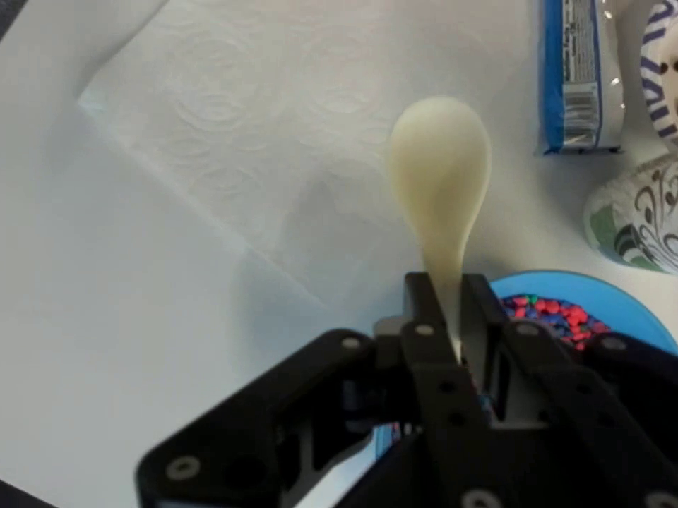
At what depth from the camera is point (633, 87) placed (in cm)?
33.8

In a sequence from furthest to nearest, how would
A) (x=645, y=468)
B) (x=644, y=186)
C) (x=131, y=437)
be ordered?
(x=131, y=437) > (x=644, y=186) > (x=645, y=468)

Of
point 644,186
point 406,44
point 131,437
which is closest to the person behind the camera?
point 644,186

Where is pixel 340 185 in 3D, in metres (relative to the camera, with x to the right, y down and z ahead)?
(0.001, -0.041, 0.309)

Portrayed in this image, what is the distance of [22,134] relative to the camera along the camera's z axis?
28.6 cm

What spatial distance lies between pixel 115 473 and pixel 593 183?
338mm

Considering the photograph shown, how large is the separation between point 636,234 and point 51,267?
319 mm

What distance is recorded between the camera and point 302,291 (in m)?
0.306

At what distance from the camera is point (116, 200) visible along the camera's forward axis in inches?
11.51

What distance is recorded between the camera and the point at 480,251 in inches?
12.66

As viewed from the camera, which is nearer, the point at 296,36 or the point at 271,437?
the point at 271,437

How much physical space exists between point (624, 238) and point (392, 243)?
0.428 ft

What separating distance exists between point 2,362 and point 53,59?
16.8 cm

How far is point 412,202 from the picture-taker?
0.182 m

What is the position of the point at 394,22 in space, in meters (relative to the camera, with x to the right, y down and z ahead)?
(0.034, -0.141, 0.315)

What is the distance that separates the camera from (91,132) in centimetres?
29.1

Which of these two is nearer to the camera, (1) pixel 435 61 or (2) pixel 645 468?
(2) pixel 645 468

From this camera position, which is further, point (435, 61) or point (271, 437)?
point (435, 61)

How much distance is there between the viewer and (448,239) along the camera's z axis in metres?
0.175

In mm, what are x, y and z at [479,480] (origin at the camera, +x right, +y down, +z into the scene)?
(20, 32, 72)

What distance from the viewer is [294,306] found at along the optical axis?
306mm

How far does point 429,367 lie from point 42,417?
10.50 inches

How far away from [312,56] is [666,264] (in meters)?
0.226
